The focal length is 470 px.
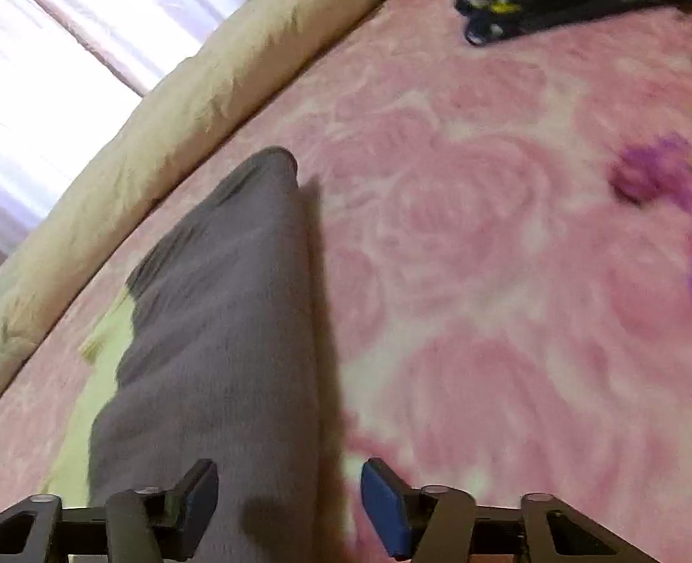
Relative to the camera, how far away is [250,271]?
0.284m

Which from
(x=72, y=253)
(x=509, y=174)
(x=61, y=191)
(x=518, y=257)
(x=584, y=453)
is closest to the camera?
(x=584, y=453)

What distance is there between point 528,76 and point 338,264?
0.211m

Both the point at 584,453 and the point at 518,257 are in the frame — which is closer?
the point at 584,453

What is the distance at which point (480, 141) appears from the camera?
0.989 ft

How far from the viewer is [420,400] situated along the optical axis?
203 millimetres

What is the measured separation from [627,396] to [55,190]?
209.1 cm

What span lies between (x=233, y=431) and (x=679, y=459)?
173 millimetres

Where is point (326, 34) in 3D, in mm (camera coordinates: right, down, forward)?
(-20, -417, 706)

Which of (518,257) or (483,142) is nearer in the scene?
(518,257)

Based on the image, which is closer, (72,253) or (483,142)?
(483,142)

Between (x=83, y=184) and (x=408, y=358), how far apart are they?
2.892ft

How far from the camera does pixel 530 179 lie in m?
0.249

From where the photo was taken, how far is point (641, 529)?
0.114m

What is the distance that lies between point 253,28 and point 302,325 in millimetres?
648

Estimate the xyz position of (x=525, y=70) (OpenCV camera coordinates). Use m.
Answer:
(0.145, -0.171, 0.326)

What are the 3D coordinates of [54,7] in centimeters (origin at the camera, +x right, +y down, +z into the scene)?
(-108.4, -115.5, 135.3)

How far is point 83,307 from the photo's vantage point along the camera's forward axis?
66.4 cm

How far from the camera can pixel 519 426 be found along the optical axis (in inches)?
6.57

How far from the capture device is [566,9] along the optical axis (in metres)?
0.321

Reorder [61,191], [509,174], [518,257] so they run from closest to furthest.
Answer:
[518,257] < [509,174] < [61,191]

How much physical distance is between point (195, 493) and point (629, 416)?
146 millimetres

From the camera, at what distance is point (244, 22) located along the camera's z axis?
793mm
